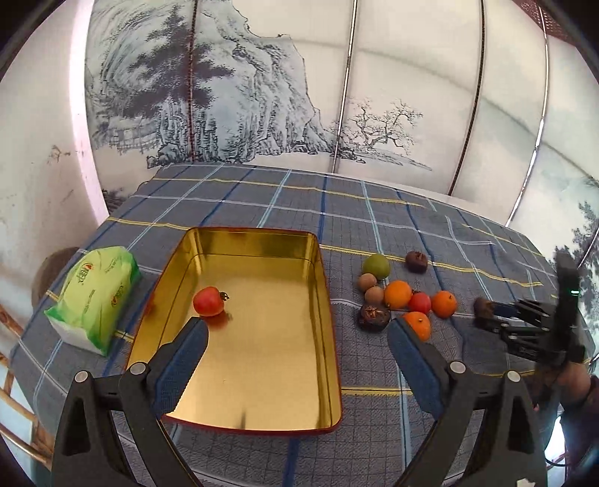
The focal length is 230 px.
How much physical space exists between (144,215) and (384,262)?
450 mm

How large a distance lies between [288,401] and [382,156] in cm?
78.1

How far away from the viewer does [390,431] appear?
15.5 centimetres

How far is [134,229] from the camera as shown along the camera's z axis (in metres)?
0.356

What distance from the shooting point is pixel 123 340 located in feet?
0.638

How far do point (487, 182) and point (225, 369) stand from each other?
1106 mm

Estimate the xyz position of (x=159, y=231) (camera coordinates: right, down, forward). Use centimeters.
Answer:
(-24.7, -4.2, 35.6)

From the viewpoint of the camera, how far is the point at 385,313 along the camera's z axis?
0.243 m

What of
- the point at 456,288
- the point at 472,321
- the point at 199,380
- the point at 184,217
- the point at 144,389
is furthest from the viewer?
the point at 184,217

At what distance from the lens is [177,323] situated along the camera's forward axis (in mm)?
227

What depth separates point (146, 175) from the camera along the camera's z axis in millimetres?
704

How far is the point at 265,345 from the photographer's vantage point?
0.225 m

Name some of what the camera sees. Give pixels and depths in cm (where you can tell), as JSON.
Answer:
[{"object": "blue checked cloth", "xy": [337, 210], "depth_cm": 46.3}, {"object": "gold tin tray", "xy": [322, 285], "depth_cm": 24.2}, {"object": "green tissue pack", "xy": [96, 294]}]

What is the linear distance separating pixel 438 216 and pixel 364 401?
472mm

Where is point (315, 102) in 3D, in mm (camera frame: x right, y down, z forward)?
(55, -479, 613)

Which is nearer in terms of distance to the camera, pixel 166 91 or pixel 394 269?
pixel 394 269

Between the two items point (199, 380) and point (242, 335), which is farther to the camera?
point (242, 335)

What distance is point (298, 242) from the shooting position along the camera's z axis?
31.0cm
